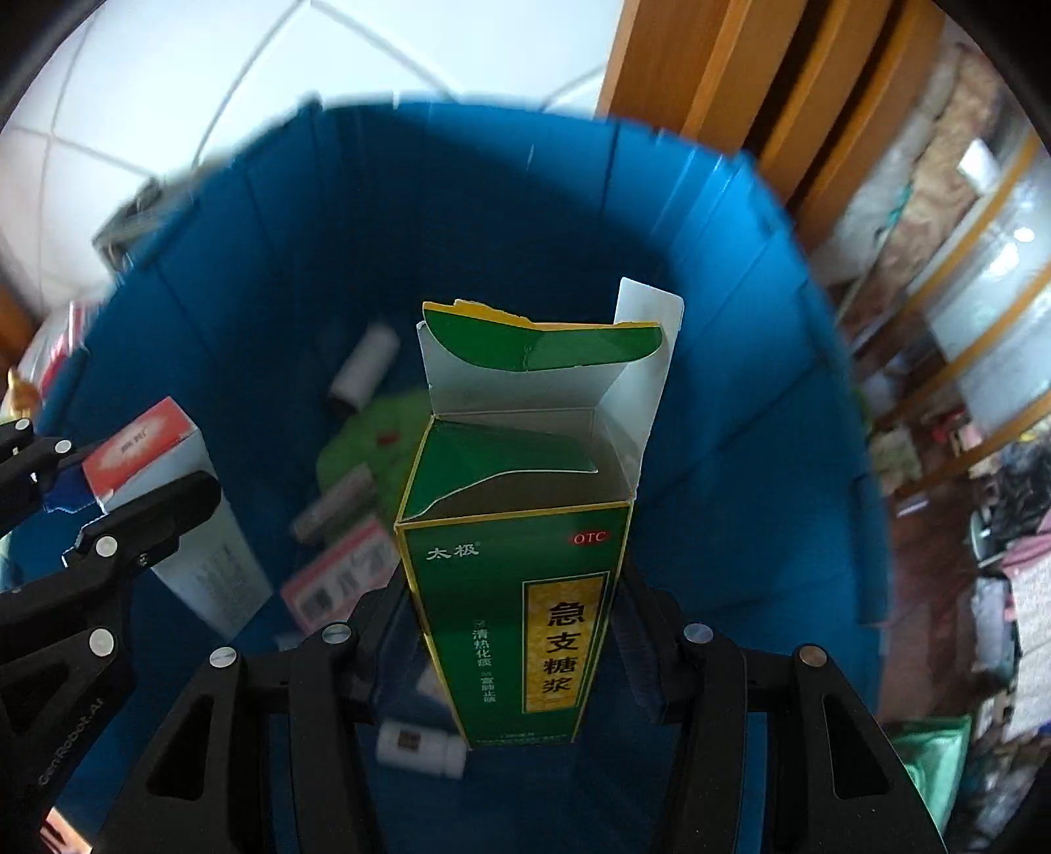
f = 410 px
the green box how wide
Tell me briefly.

5.4 centimeters wide.

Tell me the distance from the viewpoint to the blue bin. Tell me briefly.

The blue bin sits about 21.1 centimeters away.

